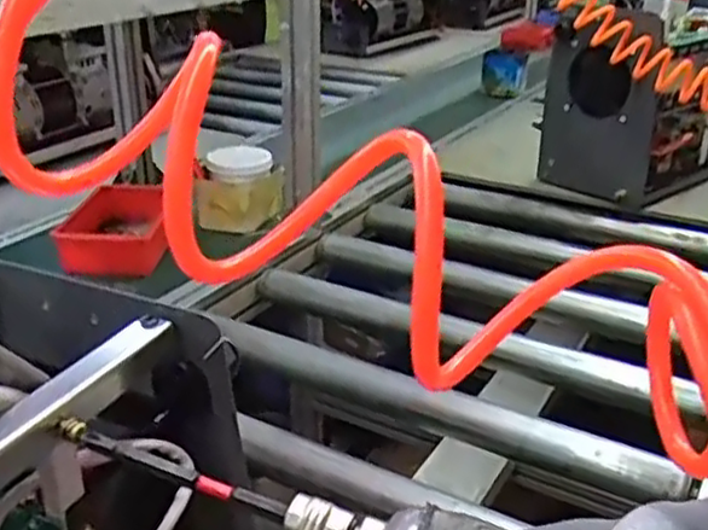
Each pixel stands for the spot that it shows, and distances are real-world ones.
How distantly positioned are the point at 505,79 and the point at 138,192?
117.9cm

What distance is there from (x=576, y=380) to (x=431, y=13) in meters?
2.17

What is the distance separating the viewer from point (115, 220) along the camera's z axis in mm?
1215

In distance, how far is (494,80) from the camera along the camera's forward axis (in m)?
2.10

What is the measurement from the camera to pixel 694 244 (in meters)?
1.23

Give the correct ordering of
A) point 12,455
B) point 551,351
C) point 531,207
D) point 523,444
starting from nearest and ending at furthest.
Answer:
point 12,455 → point 523,444 → point 551,351 → point 531,207

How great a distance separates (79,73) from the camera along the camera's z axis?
1.52 meters

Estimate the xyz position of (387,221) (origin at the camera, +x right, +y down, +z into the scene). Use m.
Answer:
(0.056, -0.073, 1.336)

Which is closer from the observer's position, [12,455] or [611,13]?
[12,455]

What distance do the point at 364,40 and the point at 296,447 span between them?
6.147 feet

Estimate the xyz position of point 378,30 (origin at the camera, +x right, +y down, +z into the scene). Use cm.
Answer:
(8.1, -76.3, 258.9)

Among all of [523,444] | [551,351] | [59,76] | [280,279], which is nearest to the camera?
[523,444]

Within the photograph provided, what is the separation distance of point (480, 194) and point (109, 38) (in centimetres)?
66.4

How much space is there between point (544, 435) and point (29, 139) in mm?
1128

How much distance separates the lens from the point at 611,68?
1222mm

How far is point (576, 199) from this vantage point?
133.8cm

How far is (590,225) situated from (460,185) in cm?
24.0

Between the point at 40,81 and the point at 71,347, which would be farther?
the point at 40,81

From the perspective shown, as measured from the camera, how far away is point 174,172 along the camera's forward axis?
24.5 centimetres

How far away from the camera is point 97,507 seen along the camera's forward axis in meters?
0.33

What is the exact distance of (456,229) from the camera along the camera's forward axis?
1.26 metres

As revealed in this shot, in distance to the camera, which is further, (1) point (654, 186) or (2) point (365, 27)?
(2) point (365, 27)

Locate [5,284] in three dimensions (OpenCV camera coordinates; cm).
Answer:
(-17.2, 1.0, 39.0)
